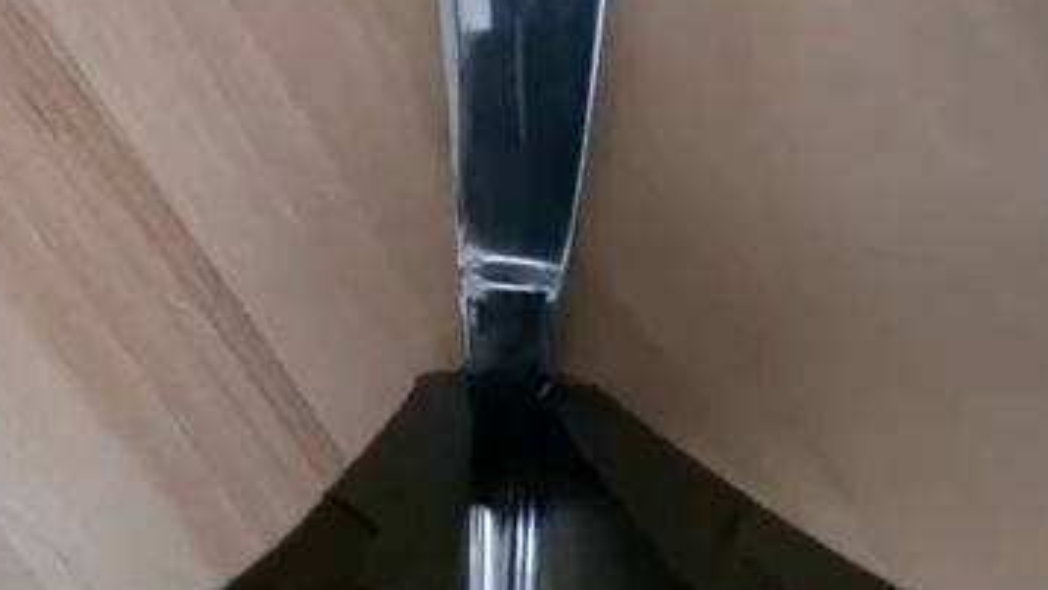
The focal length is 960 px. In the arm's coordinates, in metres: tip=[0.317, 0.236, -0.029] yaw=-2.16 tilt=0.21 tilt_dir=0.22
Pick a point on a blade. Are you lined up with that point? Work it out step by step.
Blade: at (500, 330)
Where the gripper would land: (514, 421)
Gap right in the image ≈ 0.000 m
Gap up in the image ≈ 0.018 m
Image right, in the arm's axes = (cos(yaw), sin(yaw)) = (cos(-2.16), sin(-2.16)) = (-0.556, -0.831)
Image up, in the arm's axes = (-sin(yaw), cos(yaw)) = (0.831, -0.556)
Move = gap right × image right + gap up × image up = 0.000 × (-0.556, -0.831) + 0.018 × (0.831, -0.556) = (0.015, -0.010) m
New position = tip + move = (0.317, 0.236) + (0.015, -0.010) = (0.332, 0.226) m
Length of the move = √(0.015² + (-0.010)²) = 0.018 m
Lined up (within 0.02 m)? 0.018 < 0.02, so yes
